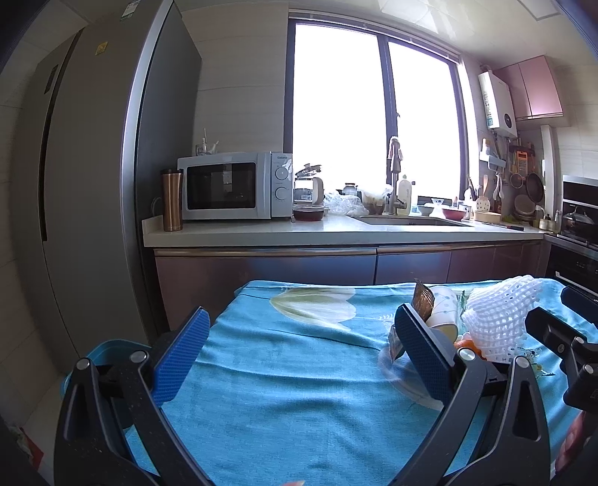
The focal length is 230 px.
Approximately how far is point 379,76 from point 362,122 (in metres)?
0.407

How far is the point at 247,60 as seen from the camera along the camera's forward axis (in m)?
0.995

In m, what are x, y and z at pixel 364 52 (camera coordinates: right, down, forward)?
(0.443, -1.324, 1.154)

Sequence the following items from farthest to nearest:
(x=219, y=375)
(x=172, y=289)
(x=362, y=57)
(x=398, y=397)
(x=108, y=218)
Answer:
(x=362, y=57) → (x=172, y=289) → (x=108, y=218) → (x=219, y=375) → (x=398, y=397)

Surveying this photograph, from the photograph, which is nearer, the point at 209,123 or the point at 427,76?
the point at 209,123

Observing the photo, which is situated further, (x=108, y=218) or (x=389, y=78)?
(x=389, y=78)

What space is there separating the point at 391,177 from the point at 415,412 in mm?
1222

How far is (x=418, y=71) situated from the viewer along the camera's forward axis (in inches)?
48.16

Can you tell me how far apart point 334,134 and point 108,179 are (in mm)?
1195

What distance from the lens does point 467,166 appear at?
1410 mm

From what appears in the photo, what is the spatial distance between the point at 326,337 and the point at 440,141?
5.618 feet

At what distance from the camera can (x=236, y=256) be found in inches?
26.01

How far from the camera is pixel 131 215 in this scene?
0.553m

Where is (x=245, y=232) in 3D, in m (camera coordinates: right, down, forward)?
(-0.161, -0.027, 0.652)

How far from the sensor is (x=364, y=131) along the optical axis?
4.229 feet

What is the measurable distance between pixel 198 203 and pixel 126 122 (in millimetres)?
425

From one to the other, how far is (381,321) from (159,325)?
740 millimetres

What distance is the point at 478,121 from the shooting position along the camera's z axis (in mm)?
1211

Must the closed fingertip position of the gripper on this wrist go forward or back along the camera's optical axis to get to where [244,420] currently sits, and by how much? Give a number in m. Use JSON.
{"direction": "forward", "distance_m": 0.036}

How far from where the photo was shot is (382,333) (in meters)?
0.317

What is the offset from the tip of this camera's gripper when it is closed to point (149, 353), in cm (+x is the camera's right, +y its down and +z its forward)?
(-5.8, 0.8, -6.4)

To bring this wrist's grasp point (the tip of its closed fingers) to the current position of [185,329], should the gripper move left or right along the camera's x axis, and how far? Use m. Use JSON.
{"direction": "left", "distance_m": 0.051}

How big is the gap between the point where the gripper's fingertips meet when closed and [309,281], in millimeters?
580

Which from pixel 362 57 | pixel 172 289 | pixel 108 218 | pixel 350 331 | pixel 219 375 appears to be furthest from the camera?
pixel 362 57

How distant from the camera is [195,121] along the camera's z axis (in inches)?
40.80

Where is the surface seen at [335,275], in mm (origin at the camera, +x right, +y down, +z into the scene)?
(106, 104, 709)

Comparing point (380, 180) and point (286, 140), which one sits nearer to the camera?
point (286, 140)
